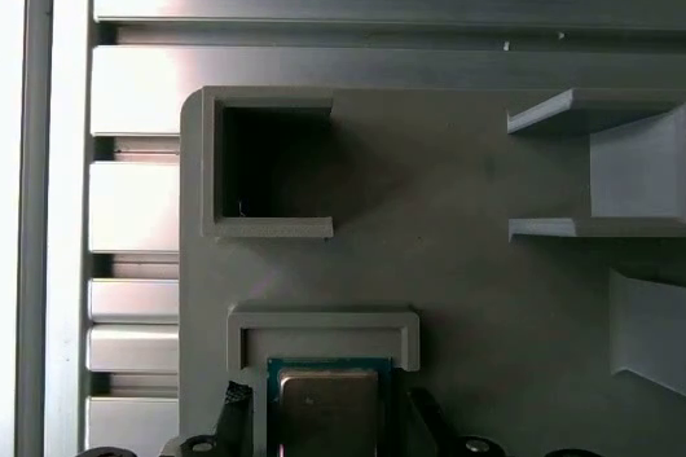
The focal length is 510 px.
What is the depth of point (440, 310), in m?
0.167
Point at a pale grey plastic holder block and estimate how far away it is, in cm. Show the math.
Position in the image: (641, 133)
Opposite edges: (603, 91), (604, 236)
Apparent size = √((604 - 603)² + (236 - 91)²) = 145 px
True size ≈ 3.7 cm
Depth = focal length · true size / apparent size = 510 · 3.7 / 145 = 13.0 cm
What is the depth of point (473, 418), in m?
0.166
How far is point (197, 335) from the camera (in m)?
0.165
